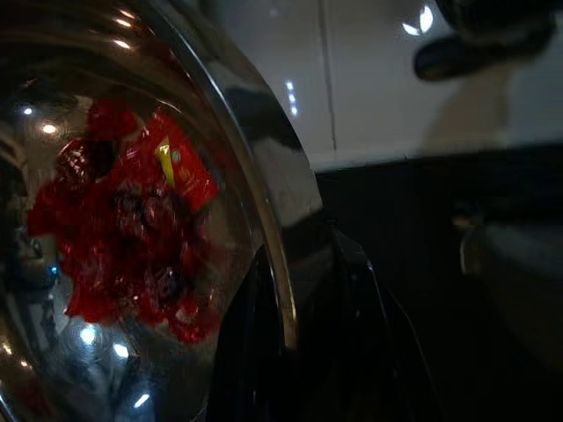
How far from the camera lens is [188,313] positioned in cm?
14.4

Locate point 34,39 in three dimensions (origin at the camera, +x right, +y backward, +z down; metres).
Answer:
(-0.085, -0.121, -0.058)

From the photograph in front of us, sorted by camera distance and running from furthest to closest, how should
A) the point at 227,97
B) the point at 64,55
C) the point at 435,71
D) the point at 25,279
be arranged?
the point at 435,71, the point at 25,279, the point at 64,55, the point at 227,97

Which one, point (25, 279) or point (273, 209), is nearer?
point (273, 209)

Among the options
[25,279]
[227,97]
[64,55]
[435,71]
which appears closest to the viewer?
[227,97]

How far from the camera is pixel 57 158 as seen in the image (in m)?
0.150

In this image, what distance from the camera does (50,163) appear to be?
0.156 metres

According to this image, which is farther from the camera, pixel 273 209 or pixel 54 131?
pixel 54 131

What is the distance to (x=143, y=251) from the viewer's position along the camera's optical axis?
0.143m

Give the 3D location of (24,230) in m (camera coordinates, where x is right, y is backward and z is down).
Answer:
(-0.124, -0.169, 0.010)

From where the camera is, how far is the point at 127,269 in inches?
5.86

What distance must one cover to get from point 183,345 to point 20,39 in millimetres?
128

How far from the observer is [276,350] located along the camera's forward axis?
69mm

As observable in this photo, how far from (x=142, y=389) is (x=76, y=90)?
0.130 meters

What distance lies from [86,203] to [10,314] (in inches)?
2.93

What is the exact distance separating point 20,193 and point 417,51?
0.651 metres

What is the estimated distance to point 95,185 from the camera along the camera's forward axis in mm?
148

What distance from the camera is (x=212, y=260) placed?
0.136 m

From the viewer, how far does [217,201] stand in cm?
12.7

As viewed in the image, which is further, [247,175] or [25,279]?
[25,279]

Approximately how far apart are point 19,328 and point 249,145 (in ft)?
0.585

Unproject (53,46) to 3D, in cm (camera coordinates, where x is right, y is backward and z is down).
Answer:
(-8.0, -12.4, -5.7)

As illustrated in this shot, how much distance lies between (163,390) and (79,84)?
131 mm
